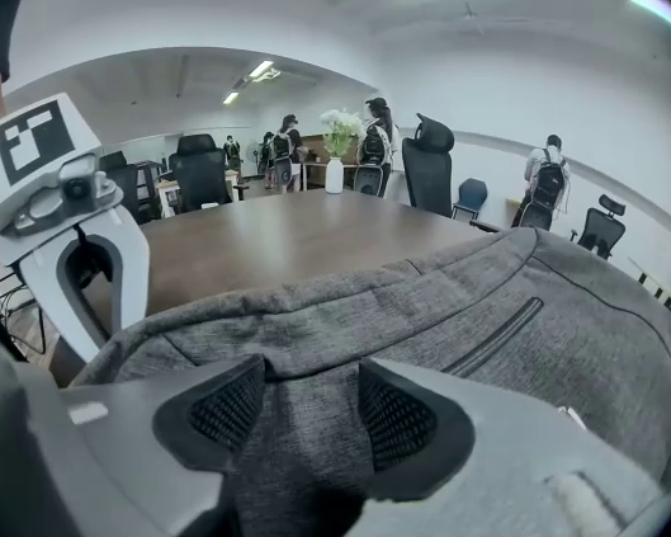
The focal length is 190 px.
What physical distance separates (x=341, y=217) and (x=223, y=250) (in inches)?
10.42

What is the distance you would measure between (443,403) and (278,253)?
25.9 cm

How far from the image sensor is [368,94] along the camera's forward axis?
2.709 metres

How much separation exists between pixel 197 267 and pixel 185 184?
169.0cm

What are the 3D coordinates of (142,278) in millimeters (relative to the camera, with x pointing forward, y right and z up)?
(90, -126, -8)

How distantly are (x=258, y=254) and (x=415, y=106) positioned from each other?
3.659m

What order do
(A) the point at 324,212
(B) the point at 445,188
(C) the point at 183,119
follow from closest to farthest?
1. (A) the point at 324,212
2. (B) the point at 445,188
3. (C) the point at 183,119

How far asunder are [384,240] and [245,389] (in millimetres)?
306

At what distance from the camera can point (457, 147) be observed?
7.771 feet

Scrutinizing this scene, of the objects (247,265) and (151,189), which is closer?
(247,265)

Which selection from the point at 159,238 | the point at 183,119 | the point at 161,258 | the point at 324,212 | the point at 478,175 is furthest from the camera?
the point at 183,119

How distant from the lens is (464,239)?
0.370 m

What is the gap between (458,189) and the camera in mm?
2629

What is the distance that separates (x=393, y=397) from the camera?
0.219 feet

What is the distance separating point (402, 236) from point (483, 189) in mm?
2950

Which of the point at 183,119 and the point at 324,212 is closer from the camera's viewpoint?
the point at 324,212

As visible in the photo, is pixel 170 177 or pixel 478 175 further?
pixel 478 175

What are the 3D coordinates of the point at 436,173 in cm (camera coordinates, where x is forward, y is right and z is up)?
(91.1, 54.8, 49.7)

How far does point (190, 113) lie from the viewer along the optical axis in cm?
317.8

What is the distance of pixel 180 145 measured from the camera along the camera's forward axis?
1.168 m

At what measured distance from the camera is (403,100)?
8.258 feet

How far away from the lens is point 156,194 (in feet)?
4.158

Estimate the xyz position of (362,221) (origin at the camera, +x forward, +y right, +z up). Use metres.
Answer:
(0.416, 0.060, 0.103)
